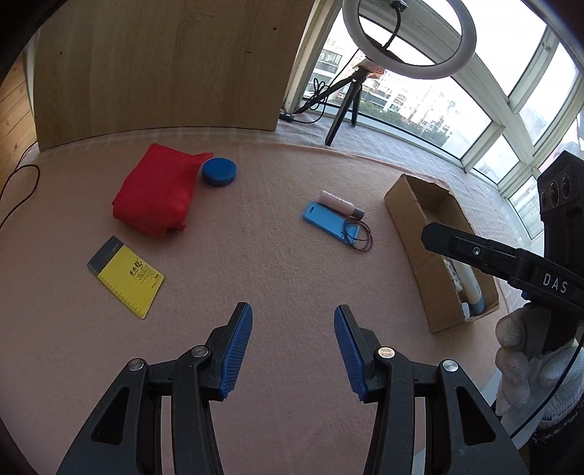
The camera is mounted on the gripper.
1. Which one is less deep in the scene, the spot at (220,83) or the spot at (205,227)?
The spot at (205,227)
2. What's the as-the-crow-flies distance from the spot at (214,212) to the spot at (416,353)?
0.306 m
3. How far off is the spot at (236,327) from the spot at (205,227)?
0.173 m
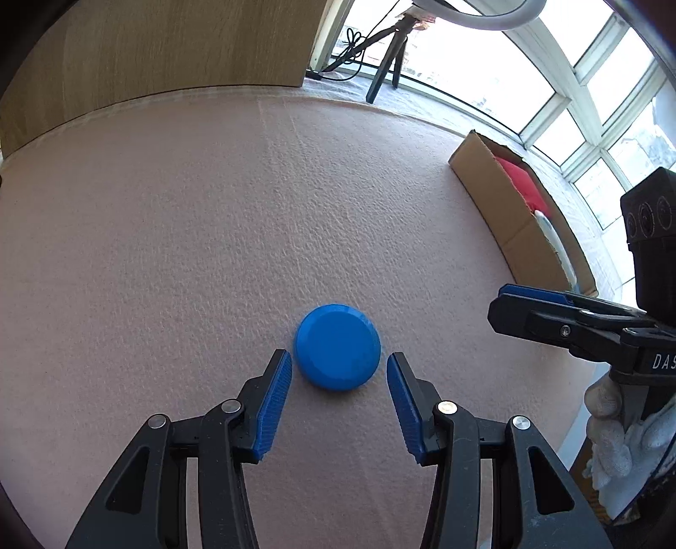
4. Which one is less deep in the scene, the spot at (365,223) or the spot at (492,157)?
The spot at (365,223)
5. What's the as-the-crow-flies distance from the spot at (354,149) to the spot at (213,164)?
0.145 m
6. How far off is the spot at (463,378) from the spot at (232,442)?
0.164 m
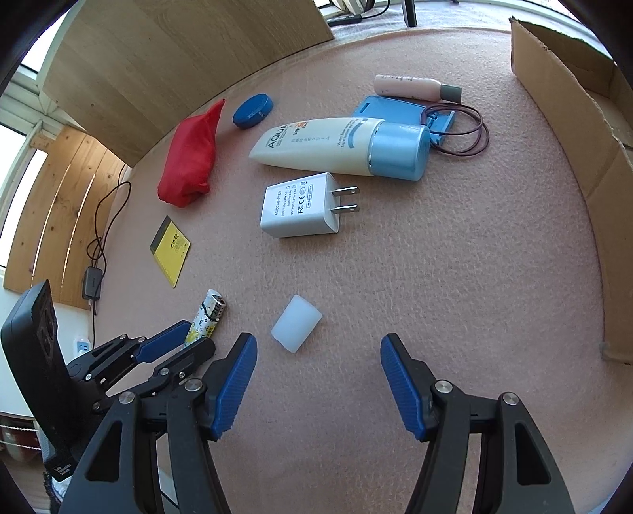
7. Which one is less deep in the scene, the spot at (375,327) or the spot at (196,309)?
The spot at (375,327)
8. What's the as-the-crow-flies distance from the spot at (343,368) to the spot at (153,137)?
0.544 m
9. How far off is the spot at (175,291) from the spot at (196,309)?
0.044 m
